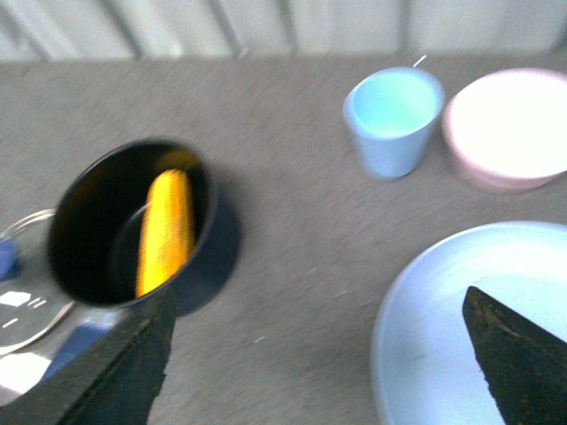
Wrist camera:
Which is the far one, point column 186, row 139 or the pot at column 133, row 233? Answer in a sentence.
As for point column 186, row 139 and the pot at column 133, row 233, the farther away is point column 186, row 139.
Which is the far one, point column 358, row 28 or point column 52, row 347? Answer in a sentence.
As for point column 358, row 28 and point column 52, row 347, the farther away is point column 358, row 28.
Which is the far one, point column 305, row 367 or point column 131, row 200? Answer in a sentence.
As for point column 305, row 367 and point column 131, row 200, the farther away is point column 131, row 200.
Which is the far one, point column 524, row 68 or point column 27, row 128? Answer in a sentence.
As for point column 524, row 68 and point column 27, row 128, the farther away is point column 27, row 128.
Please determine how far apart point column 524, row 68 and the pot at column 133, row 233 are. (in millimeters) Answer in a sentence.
In the real scene, point column 524, row 68 and the pot at column 133, row 233 are separated by 479 millimetres, point to point.
